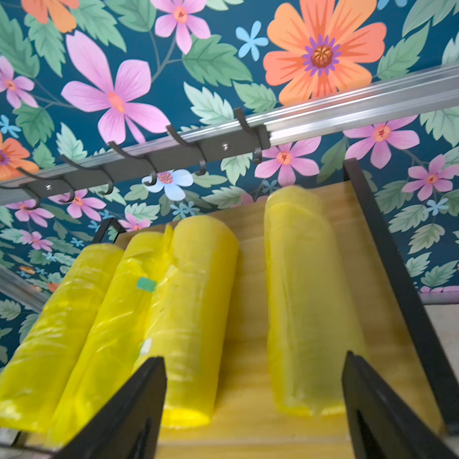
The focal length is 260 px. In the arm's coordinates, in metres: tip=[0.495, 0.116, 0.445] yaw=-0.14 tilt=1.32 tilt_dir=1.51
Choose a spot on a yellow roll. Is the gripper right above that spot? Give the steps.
Yellow roll: at (315, 330)
Going straight down, the gripper lands at: (290, 428)
Gap right in the picture ≈ 0.025 m
Gap up in the picture ≈ 0.034 m
Picture right, in the arm's axes = (cos(yaw), sin(yaw)) = (cos(-0.14), sin(-0.14)) = (0.990, -0.140)
Picture up, in the arm's axes = (-sin(yaw), cos(yaw)) = (0.140, 0.990)
Move = gap right · picture right + gap up · picture up = 0.025 · (0.990, -0.140) + 0.034 · (0.140, 0.990) = (0.030, 0.030) m
Target = tip + move = (0.495, 0.116) + (0.030, 0.030) = (0.525, 0.146) m
Length of the move = √(0.030² + 0.030²) = 0.042 m
Lined up (within 0.02 m)? 0.042 ≥ 0.02, so no
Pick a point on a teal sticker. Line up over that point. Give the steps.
Teal sticker: at (147, 284)
Going straight down, the gripper lands at: (290, 428)
Gap right in the picture ≈ -0.093 m
Gap up in the picture ≈ 0.082 m
Picture right, in the arm's axes = (cos(yaw), sin(yaw)) = (cos(-0.14), sin(-0.14)) = (0.990, -0.140)
Picture up, in the arm's axes = (-sin(yaw), cos(yaw)) = (0.140, 0.990)
Move = gap right · picture right + gap up · picture up = -0.093 · (0.990, -0.140) + 0.082 · (0.140, 0.990) = (-0.081, 0.094) m
Target = tip + move = (0.495, 0.116) + (-0.081, 0.094) = (0.414, 0.210) m
Length of the move = √((-0.081)² + 0.094²) = 0.124 m
Lined up already (within 0.02 m)? 0.124 ≥ 0.02, so no
